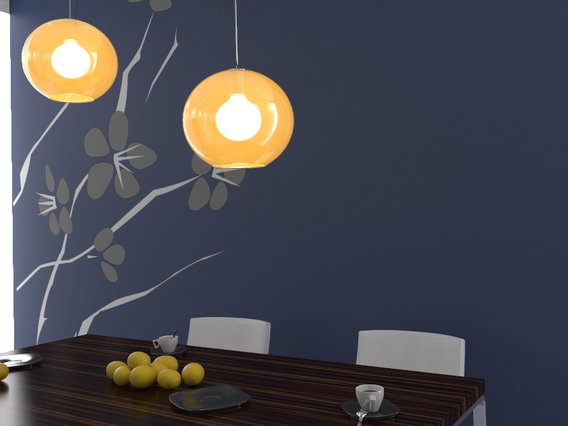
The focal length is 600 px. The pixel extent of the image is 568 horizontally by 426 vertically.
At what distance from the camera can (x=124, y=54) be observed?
439 cm

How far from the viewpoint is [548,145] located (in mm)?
2827

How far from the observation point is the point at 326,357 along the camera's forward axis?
349 centimetres

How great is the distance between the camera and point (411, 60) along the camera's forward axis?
10.5 feet

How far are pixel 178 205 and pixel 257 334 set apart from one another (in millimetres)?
1256

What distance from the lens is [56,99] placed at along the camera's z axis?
2.42 m

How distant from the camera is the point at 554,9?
281 centimetres

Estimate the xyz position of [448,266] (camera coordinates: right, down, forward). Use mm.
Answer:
(855, 277, 3093)

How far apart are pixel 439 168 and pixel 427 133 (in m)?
0.20

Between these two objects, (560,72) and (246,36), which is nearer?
(560,72)

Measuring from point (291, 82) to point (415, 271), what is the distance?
1.35m

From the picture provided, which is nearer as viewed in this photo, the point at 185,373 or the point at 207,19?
the point at 185,373

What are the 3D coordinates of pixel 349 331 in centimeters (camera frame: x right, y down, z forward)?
(37, 67, 340)

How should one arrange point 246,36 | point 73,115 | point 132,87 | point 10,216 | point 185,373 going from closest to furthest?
point 185,373 → point 246,36 → point 132,87 → point 73,115 → point 10,216

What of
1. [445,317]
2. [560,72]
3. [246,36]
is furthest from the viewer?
[246,36]

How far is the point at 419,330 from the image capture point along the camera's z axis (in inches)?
125

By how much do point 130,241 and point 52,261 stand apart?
900 mm

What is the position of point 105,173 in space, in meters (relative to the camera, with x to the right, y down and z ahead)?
(-1.34, -0.30, 4.49)

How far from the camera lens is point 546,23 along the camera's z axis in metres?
2.83

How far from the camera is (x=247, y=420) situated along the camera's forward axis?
5.59 feet

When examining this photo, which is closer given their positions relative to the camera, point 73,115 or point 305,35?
point 305,35

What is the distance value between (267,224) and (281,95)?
1.92 m

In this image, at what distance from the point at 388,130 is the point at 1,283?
388 centimetres
